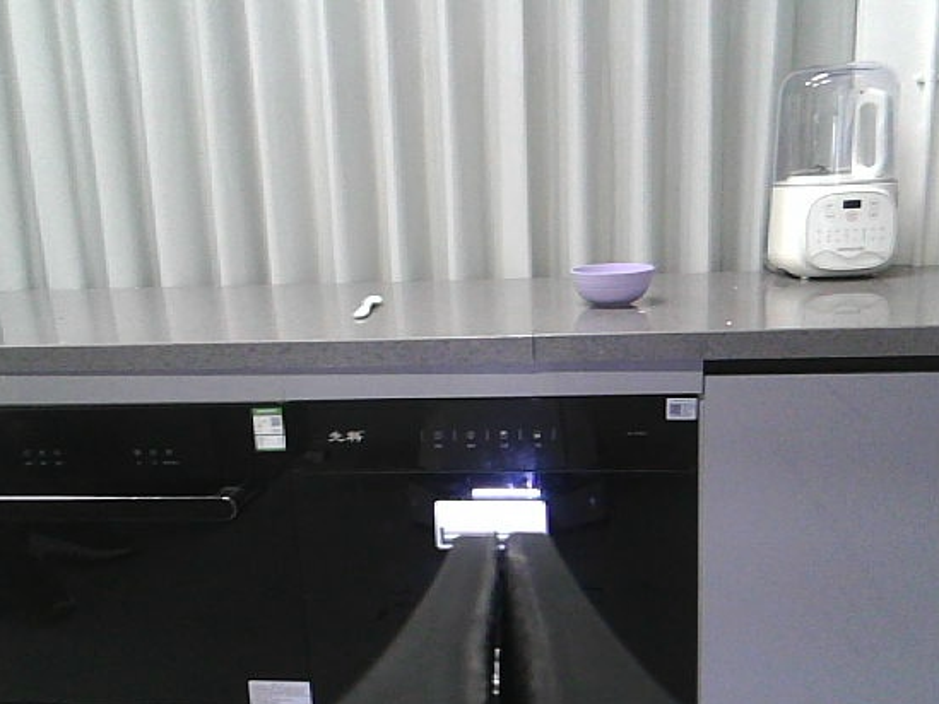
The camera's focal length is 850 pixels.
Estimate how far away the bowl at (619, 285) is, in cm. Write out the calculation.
Real size ≈ 11.3 cm
Opposite edges: (575, 285), (649, 285)
Size in pixels = 649 - 575 = 74 px
Distance = focal length · real size / size in pixels = 850 · 11.3 / 74 = 129.8 cm
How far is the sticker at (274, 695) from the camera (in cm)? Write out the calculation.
Real size ≈ 10.0 cm
Opposite edges: (248, 695), (310, 695)
Size in pixels = 310 - 248 = 62 px
Distance = focal length · real size / size in pixels = 850 · 10.0 / 62 = 137.1 cm
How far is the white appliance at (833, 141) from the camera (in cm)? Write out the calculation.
Real size ≈ 36.4 cm
Opposite edges: (830, 276), (836, 66)
Size in pixels = √((836 - 830)² + (276 - 66)²) = 210 px
Distance = focal length · real size / size in pixels = 850 · 36.4 / 210 = 147.3 cm
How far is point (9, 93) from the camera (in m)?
1.85
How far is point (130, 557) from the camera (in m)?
1.31
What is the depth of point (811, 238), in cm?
147.8
